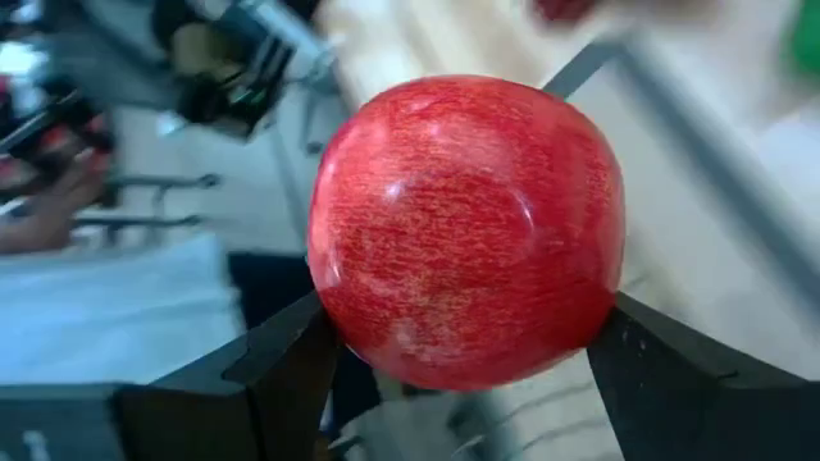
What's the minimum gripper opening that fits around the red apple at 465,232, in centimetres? 6.3 centimetres.
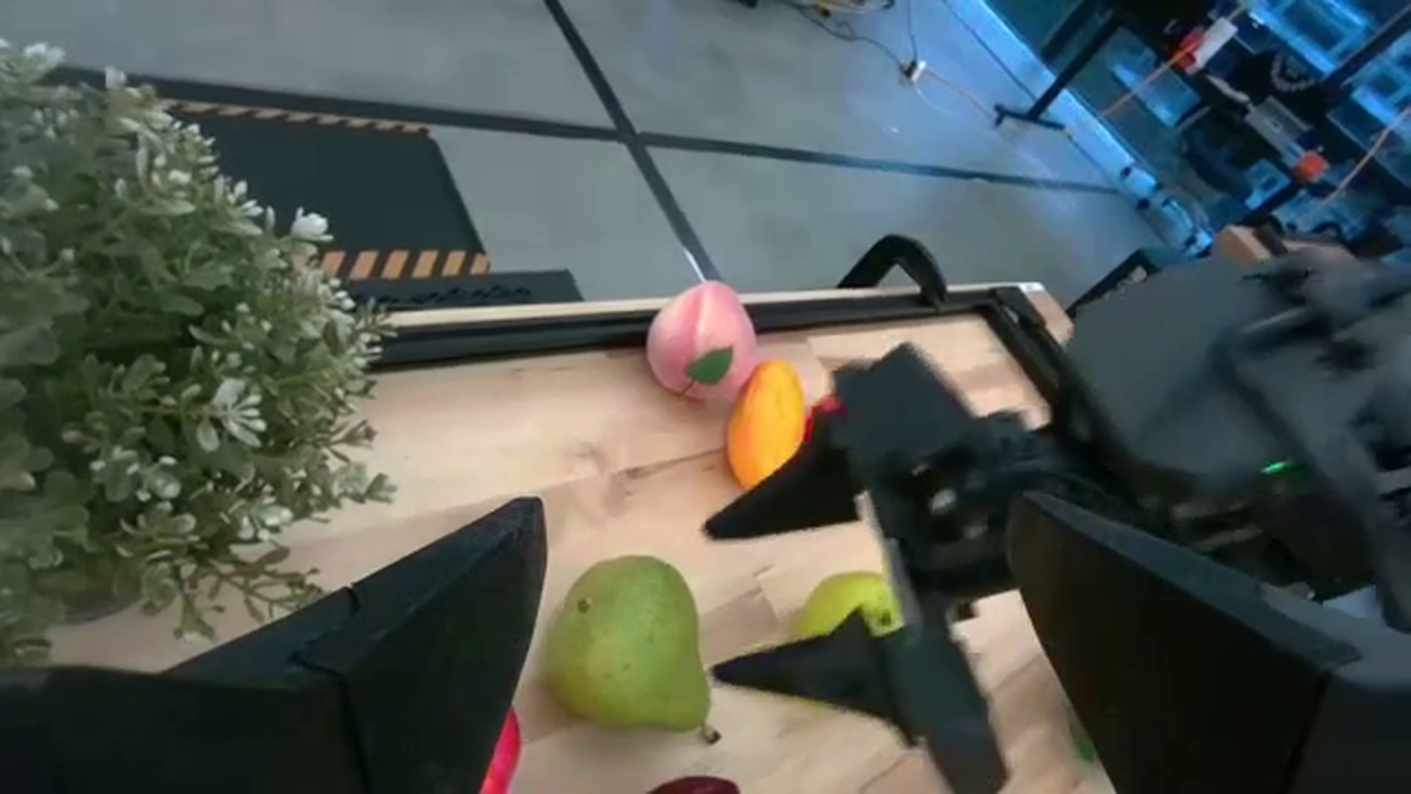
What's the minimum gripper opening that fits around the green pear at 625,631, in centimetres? 7.3 centimetres.
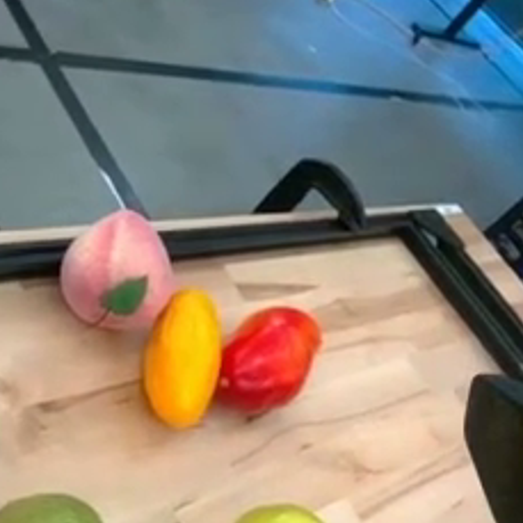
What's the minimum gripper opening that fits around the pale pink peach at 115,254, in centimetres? 7.5 centimetres.
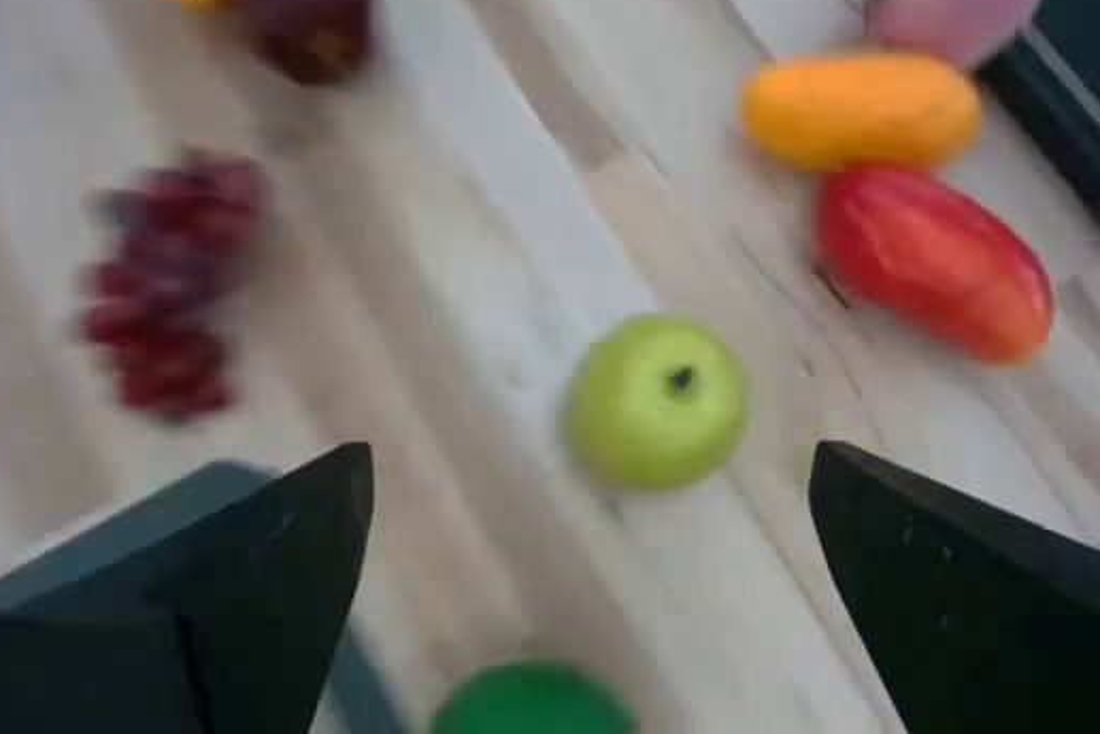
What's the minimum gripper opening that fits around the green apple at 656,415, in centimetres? 7.2 centimetres.
